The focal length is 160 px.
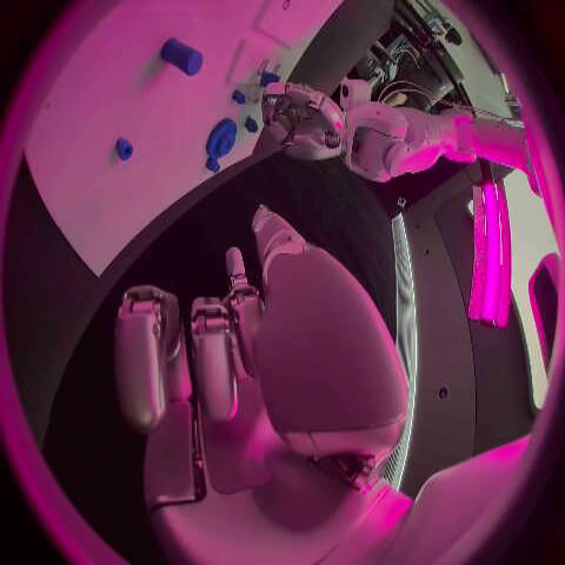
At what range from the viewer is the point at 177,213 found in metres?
0.271

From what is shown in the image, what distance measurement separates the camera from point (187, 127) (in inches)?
5.57

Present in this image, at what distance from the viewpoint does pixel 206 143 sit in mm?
194

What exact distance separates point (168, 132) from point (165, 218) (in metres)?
0.154

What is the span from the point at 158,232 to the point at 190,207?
92 millimetres

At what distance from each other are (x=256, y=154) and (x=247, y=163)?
32 mm

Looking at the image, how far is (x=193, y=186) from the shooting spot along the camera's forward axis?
0.246m

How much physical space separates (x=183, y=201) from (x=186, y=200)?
11 millimetres

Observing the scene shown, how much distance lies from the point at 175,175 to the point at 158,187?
0.032 meters

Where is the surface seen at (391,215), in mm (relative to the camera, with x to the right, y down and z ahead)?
(1929, -908, 2222)

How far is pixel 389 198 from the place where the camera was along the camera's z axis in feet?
6.901

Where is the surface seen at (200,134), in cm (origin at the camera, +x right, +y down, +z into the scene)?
(-11.0, -16.6, 17.1)

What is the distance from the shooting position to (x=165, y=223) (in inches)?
9.80

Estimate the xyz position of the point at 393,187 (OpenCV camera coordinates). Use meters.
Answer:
(1.880, -1.236, 2.012)

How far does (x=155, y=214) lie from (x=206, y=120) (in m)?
0.137

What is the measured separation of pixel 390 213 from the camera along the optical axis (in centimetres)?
220.2

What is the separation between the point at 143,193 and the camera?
14.6 centimetres

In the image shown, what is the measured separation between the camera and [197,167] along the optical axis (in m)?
0.218
